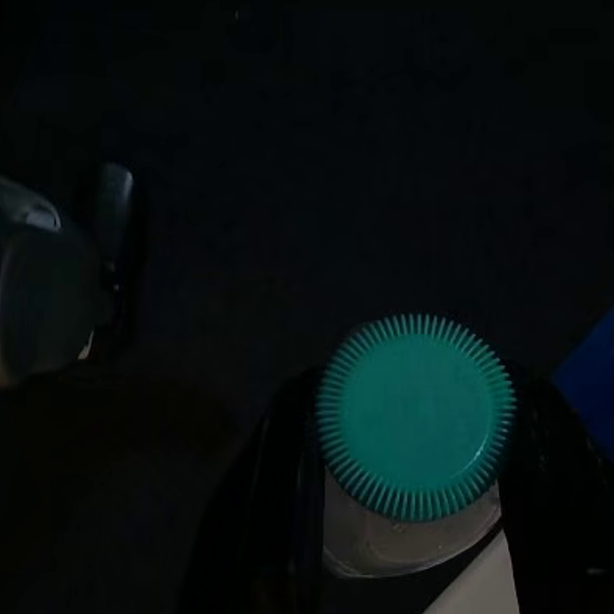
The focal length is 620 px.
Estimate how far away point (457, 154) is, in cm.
60.7
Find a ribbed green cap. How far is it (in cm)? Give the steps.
Pixel: (417, 397)
Opposite edges: (383, 514), (442, 317)
Apparent size = sqrt((442 - 383)^2 + (514 - 317)^2) = 206 px
True size: about 2.8 cm
Depth = focal length * true size / apparent size = 620 * 2.8 / 206 = 8.4 cm
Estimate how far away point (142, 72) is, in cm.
57.5
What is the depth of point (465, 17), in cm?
59.2
